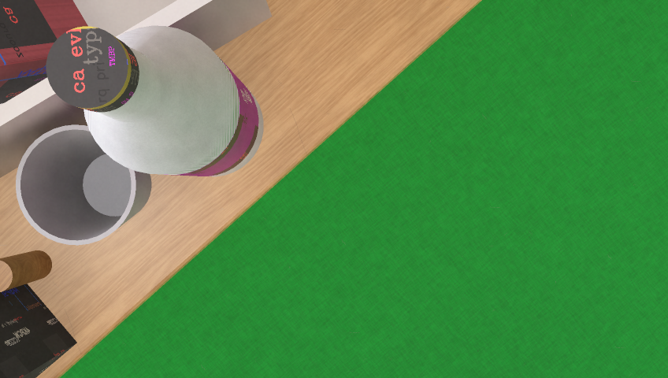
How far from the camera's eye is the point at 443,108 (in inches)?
59.76

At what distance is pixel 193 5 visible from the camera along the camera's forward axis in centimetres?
47.0

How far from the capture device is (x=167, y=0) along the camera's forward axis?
587 mm

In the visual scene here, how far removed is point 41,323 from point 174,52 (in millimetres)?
282

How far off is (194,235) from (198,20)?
0.171 metres

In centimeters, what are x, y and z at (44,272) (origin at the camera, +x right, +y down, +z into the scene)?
(-21.2, 6.1, 57.9)

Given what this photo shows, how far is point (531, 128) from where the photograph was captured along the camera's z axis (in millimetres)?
1518

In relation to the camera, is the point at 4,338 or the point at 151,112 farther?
the point at 4,338

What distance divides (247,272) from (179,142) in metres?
1.157

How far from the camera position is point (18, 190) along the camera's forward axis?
0.499 meters

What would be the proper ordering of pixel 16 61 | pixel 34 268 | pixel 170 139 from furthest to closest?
1. pixel 34 268
2. pixel 16 61
3. pixel 170 139

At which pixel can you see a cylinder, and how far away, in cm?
(24,268), 53.9 cm

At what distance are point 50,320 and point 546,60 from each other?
1172 mm

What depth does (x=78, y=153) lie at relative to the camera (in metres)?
0.556

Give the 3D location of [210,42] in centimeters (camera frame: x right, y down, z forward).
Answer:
(-8.8, -10.4, 56.3)

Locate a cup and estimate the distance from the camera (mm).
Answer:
[76, 187], 577 mm

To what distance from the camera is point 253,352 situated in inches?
59.92

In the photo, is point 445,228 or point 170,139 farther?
point 445,228

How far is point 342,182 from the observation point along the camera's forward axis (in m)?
1.519
